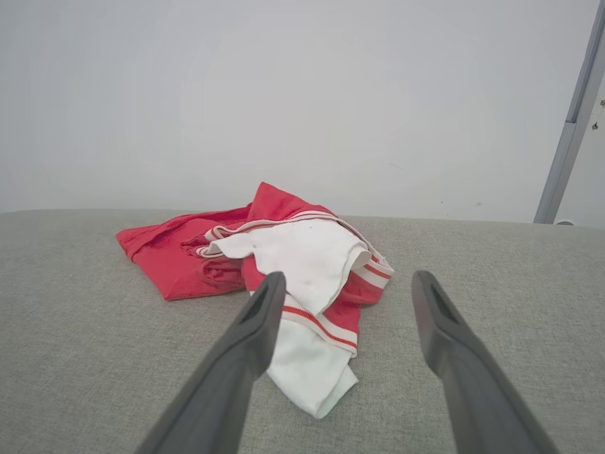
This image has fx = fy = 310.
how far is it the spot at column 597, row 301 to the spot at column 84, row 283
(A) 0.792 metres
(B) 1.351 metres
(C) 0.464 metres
C
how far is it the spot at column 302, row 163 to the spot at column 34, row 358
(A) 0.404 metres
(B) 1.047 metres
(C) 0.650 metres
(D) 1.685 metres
A
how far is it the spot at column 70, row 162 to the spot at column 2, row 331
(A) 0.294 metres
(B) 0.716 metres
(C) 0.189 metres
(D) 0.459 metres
D
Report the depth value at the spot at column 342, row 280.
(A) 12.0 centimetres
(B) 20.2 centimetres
B
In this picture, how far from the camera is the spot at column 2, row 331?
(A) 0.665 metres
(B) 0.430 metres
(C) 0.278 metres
C
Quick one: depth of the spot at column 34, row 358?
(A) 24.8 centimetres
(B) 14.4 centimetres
A
